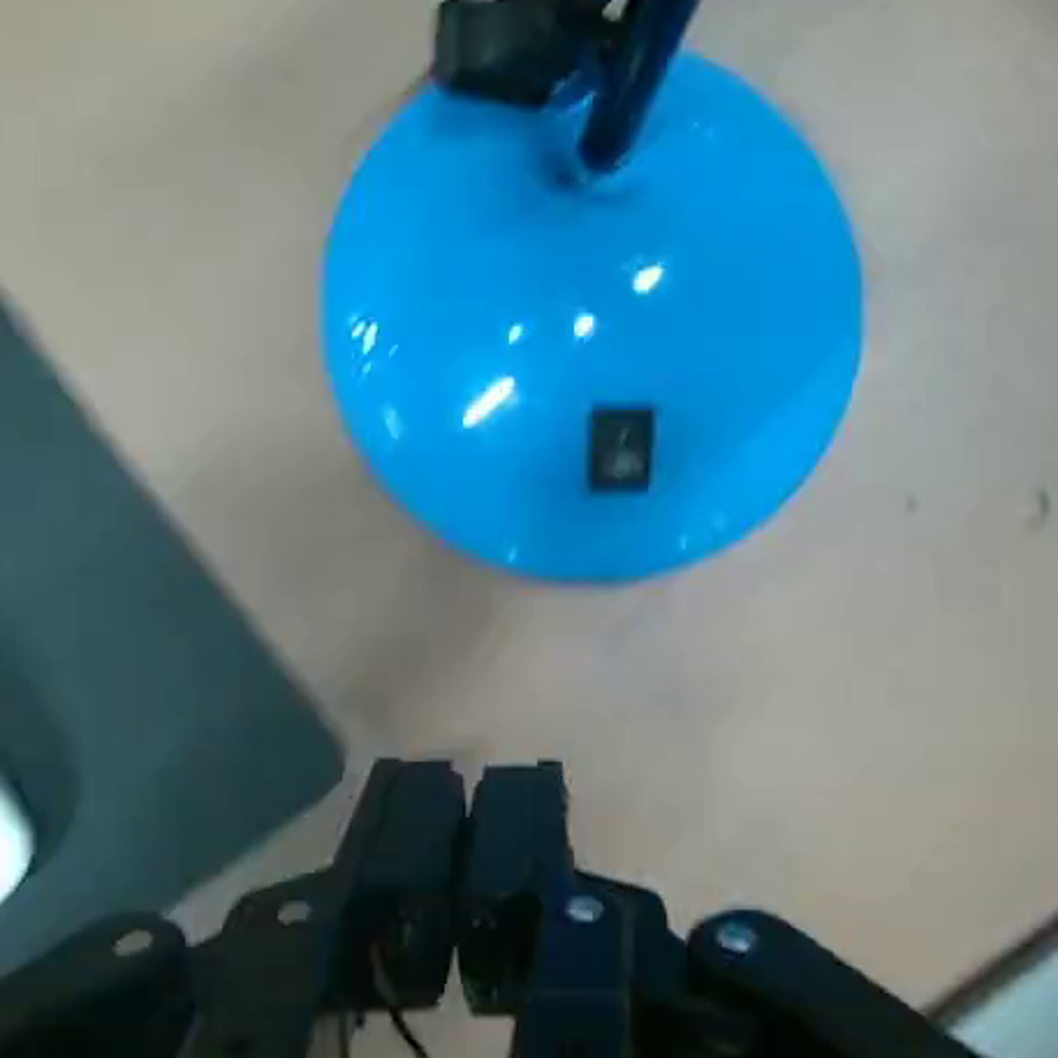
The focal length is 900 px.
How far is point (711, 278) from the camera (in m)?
0.218
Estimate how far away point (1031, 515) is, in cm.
23.7
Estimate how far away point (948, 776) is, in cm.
23.9
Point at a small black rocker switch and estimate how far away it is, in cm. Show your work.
Location: (623, 450)
Edge pixels: (618, 492), (622, 409)
Apparent size = √((622 − 618)² + (492 − 409)²) = 83 px
True size ≈ 1.8 cm
Distance from the camera = focal length × true size ÷ apparent size = 900 × 1.8 ÷ 83 = 19.5 cm
